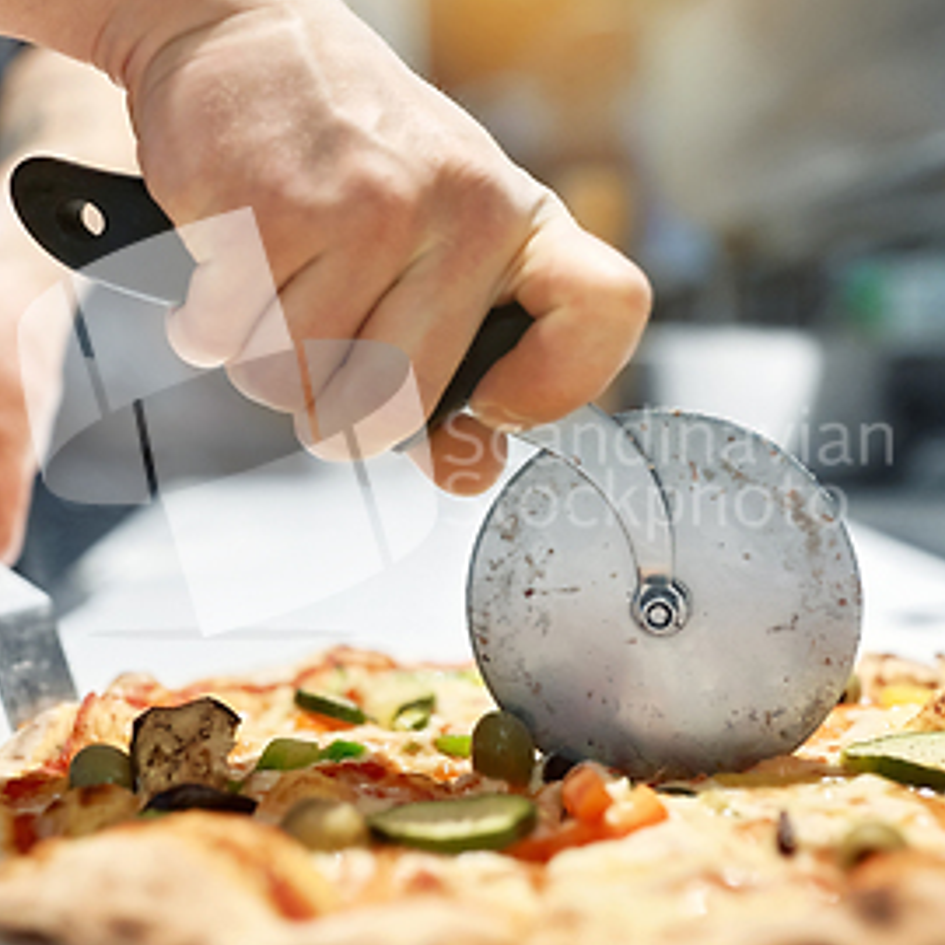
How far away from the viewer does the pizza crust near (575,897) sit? 34.9 centimeters
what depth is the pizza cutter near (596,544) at 43.7 centimeters
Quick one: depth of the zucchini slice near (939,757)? 42.2 centimeters
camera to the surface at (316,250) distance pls 39.5 centimeters
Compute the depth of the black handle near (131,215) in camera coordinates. 41.8 centimeters
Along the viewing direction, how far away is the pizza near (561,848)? 38.7 centimeters
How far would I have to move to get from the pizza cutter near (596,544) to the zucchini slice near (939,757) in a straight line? 10.2 centimeters
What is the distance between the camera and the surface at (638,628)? 43.1 centimeters
